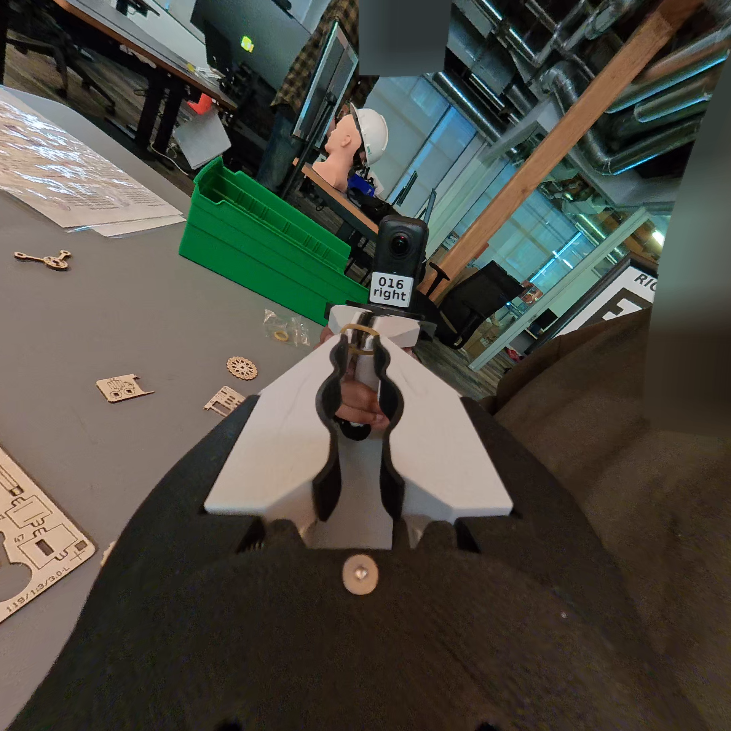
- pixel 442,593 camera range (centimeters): 4.8
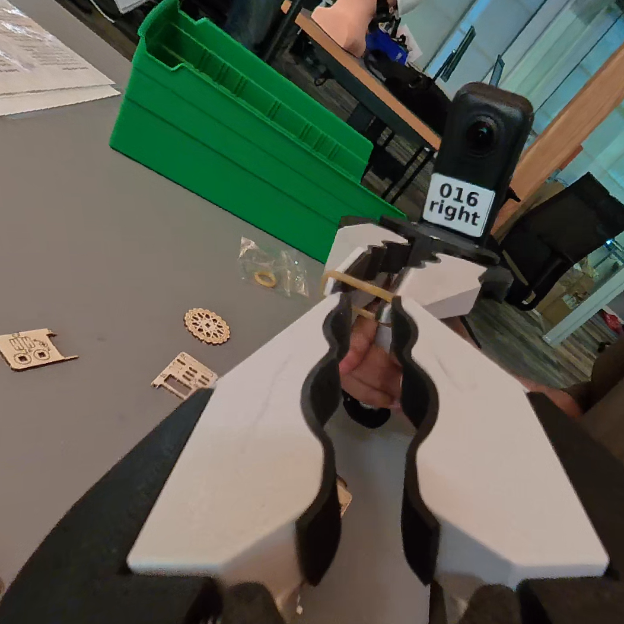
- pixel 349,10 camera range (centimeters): 155.8
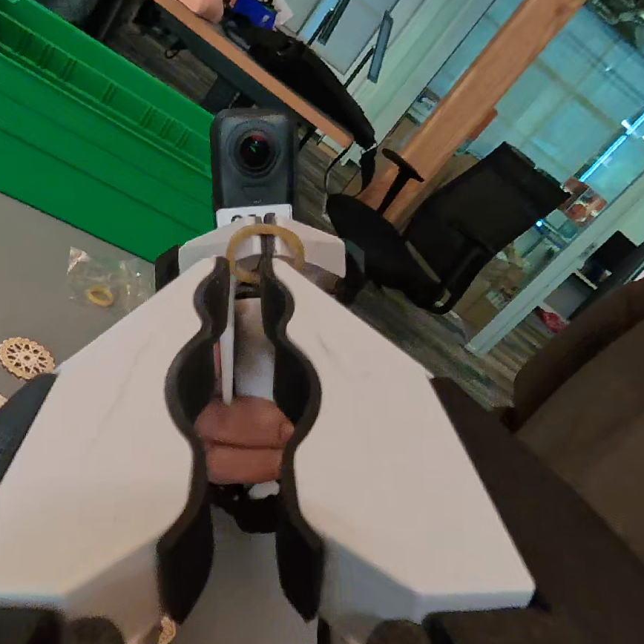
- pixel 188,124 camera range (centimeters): 65.1
